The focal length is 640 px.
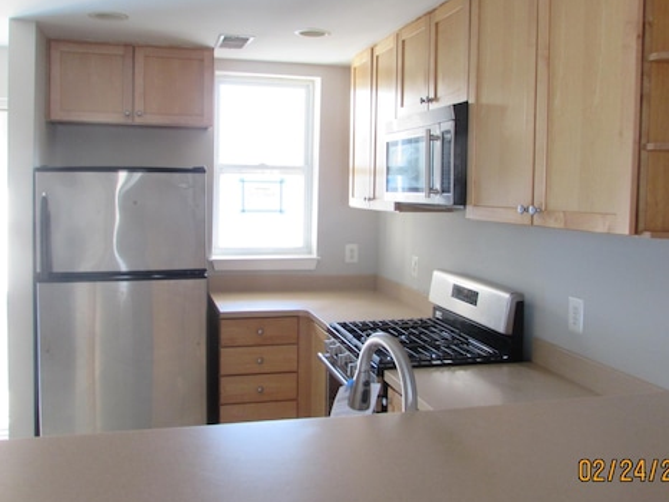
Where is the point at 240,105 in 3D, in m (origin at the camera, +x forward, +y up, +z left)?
(3.92, 0.90, 0.58)

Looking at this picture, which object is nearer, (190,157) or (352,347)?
(352,347)

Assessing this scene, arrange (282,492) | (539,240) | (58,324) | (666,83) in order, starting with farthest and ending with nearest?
(58,324), (539,240), (666,83), (282,492)

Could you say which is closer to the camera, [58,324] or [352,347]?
[352,347]

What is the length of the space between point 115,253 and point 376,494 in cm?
267

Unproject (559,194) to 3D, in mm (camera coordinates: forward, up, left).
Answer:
(1837, 162, -636)

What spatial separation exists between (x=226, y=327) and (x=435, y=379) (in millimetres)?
1424

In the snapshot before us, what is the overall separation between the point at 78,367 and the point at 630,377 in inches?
95.5

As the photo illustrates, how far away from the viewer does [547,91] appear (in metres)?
1.88

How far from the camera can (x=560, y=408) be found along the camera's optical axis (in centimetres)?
103

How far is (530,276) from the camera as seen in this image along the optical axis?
250cm

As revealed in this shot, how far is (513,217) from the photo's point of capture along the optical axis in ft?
6.80

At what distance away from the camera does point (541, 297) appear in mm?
2432

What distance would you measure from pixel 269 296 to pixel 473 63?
1986mm

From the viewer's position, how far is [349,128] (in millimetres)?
4017

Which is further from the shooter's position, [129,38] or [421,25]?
[129,38]

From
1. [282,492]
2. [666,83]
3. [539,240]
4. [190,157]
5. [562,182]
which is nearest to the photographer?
[282,492]

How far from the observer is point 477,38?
2269 millimetres

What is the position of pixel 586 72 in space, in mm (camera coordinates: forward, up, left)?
(1705, 474, -667)

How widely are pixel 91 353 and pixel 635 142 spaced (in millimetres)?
2587

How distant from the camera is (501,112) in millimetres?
2127

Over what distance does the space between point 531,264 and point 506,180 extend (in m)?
0.51

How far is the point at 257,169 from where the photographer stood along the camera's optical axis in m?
3.99
